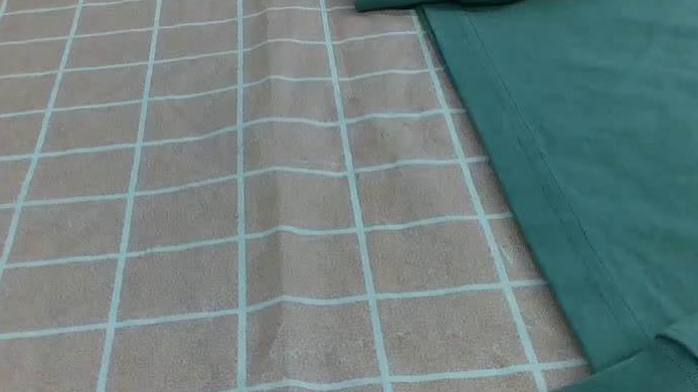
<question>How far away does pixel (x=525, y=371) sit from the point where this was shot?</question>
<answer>289 mm</answer>
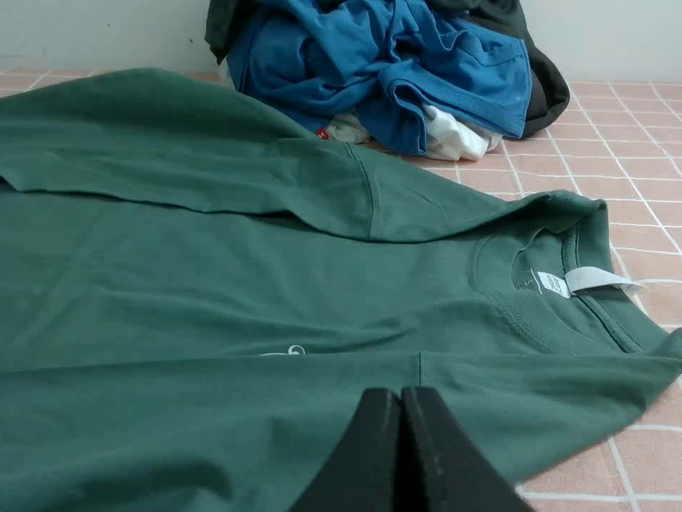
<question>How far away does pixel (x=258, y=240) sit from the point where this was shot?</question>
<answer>391 mm</answer>
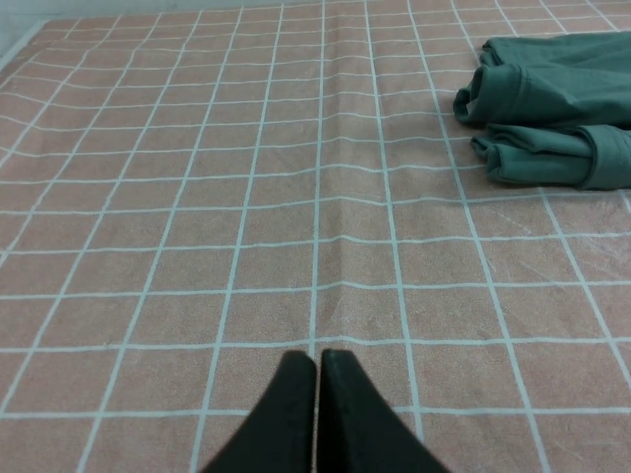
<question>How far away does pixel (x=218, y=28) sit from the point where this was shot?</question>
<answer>643 mm</answer>
